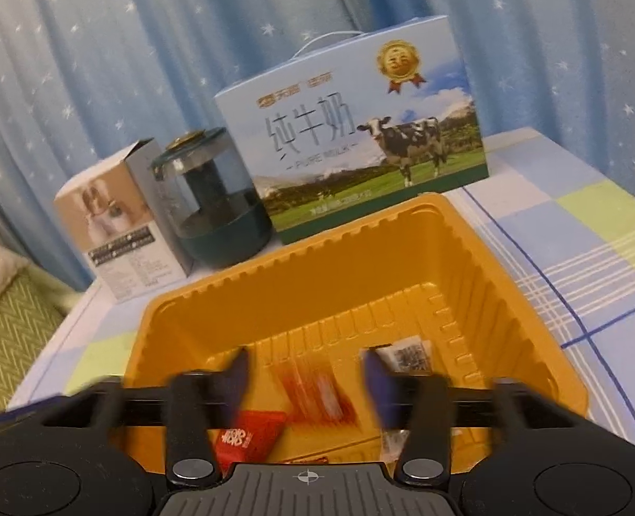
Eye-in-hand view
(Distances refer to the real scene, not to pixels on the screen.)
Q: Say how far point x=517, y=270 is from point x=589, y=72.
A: about 45.2 cm
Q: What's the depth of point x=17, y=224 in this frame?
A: about 111.3 cm
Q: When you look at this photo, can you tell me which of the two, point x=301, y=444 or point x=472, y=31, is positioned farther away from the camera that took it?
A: point x=472, y=31
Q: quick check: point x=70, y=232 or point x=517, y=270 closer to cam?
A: point x=517, y=270
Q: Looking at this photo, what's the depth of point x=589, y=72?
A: about 47.2 cm
